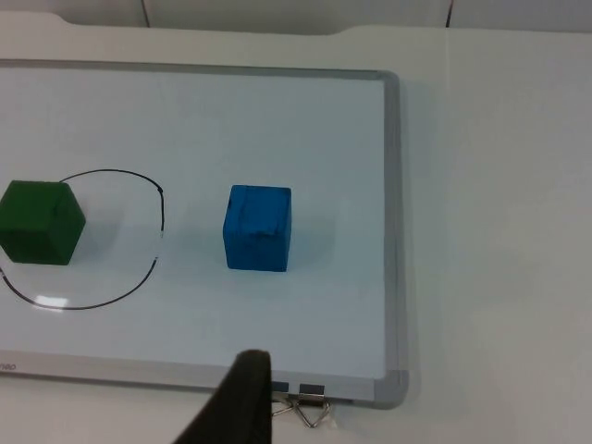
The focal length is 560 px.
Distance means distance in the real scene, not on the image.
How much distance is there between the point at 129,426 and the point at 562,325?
319 millimetres

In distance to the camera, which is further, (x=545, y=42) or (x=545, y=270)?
(x=545, y=42)

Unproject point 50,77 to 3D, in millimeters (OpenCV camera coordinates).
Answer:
(-276, -182, 642)

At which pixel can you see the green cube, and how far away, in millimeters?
[40,223], 435 millimeters

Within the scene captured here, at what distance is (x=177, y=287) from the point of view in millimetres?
451

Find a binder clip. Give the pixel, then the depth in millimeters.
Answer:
[310, 409], 388 millimeters

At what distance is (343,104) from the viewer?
588mm

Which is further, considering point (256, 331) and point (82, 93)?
point (82, 93)

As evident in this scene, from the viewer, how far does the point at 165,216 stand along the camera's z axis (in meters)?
0.499

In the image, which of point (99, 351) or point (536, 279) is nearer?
point (99, 351)

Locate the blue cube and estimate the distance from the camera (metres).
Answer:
[260,228], 0.418 metres

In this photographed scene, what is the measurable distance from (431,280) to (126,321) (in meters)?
0.240

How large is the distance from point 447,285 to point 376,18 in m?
0.405

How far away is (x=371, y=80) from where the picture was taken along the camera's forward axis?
0.608 meters

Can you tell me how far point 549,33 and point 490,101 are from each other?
6.02 inches

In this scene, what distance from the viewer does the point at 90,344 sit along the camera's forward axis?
0.422 metres

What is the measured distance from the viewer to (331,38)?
0.678 meters

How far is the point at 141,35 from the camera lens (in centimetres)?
69.8

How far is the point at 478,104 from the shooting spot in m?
0.587

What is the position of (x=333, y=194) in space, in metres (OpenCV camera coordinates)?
(0.035, -0.039, 0.507)
